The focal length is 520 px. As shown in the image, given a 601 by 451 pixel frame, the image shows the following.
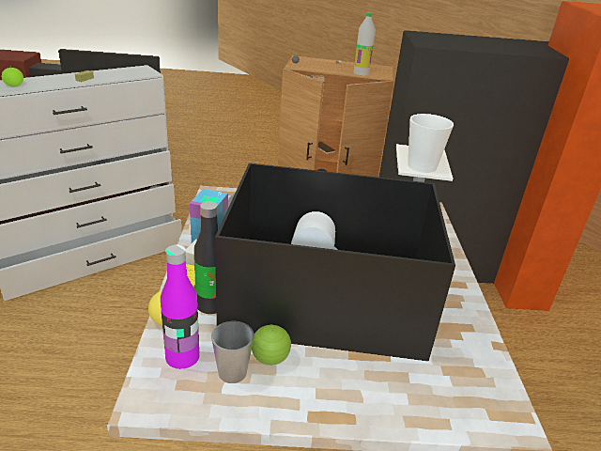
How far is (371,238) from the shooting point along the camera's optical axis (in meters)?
1.186

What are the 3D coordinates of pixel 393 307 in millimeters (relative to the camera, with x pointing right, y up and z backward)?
(163, -144, -908)

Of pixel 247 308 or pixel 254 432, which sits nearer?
pixel 254 432

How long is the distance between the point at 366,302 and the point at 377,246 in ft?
1.004

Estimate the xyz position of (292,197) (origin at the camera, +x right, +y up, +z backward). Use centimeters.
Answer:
(-1.8, 6.1, -115.3)

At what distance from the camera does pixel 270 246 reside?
86.9cm

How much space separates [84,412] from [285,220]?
44.62 inches

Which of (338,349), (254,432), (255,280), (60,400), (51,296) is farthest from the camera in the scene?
(51,296)

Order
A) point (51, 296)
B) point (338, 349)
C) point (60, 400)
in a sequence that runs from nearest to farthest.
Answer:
point (338, 349) < point (60, 400) < point (51, 296)

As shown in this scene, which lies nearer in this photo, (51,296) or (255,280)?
(255,280)

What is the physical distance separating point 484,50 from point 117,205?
67.10 inches

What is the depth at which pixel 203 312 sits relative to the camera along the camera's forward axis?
103.3 cm

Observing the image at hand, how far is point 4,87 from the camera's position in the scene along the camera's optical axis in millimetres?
2023

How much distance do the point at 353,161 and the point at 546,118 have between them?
41.57 inches

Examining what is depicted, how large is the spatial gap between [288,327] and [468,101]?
1.505m

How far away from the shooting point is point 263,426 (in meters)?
0.821

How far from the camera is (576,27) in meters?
1.973

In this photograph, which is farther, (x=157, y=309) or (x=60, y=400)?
(x=60, y=400)

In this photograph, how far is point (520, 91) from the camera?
6.810ft

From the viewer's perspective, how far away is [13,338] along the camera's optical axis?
2048mm

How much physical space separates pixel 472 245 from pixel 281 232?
5.019 ft

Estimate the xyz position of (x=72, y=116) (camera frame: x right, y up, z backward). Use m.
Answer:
(-0.940, 0.448, -2.146)

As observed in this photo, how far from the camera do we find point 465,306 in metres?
1.109
